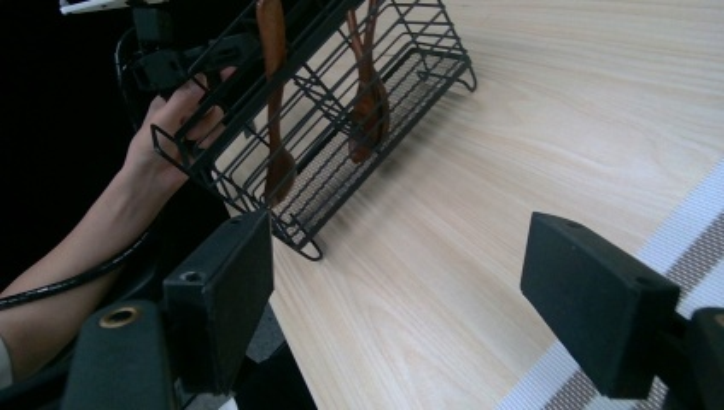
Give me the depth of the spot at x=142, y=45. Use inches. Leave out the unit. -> 13.7
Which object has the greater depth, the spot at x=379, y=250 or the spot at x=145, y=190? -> spot at x=145, y=190
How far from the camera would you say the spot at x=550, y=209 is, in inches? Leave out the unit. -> 8.6
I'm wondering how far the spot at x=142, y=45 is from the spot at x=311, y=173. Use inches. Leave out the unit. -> 7.8
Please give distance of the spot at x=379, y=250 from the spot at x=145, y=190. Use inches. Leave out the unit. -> 10.1
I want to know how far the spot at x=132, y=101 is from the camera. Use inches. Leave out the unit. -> 14.9
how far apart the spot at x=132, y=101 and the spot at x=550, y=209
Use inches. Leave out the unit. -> 15.7
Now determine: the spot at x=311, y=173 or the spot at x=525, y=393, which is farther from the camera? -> spot at x=311, y=173
